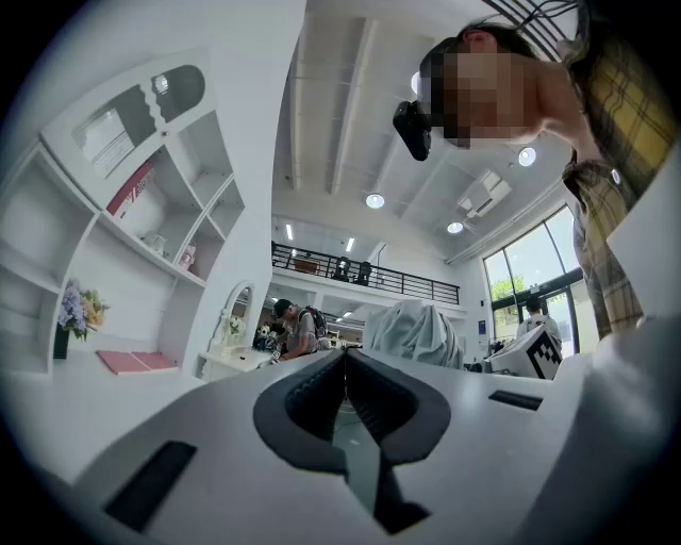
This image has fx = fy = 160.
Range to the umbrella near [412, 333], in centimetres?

13.1

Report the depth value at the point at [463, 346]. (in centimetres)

440.7

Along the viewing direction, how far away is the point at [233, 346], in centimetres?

135.4

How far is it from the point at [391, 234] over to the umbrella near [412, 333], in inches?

227.0

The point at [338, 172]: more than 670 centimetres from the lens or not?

nope

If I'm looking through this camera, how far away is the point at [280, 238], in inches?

226.7

